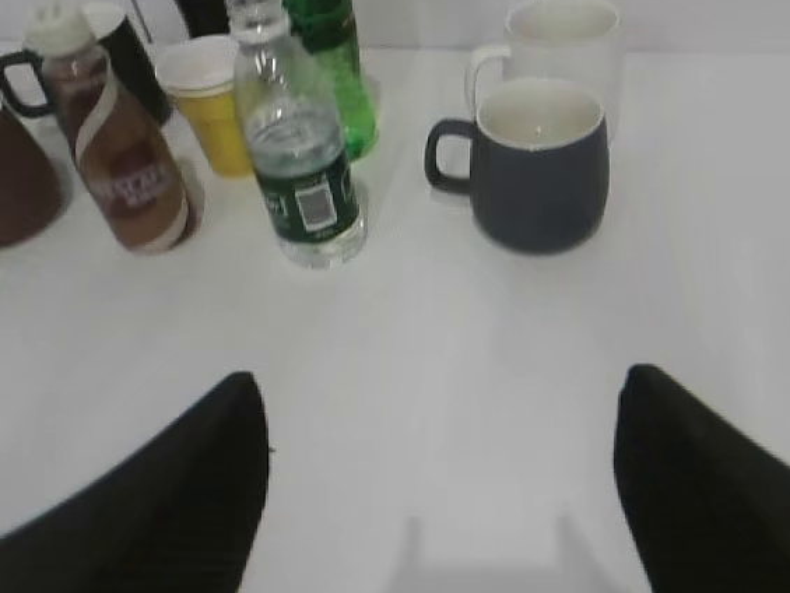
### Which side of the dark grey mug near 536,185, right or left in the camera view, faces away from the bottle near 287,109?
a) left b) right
b

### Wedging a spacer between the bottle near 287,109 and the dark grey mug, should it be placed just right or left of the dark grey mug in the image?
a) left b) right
a

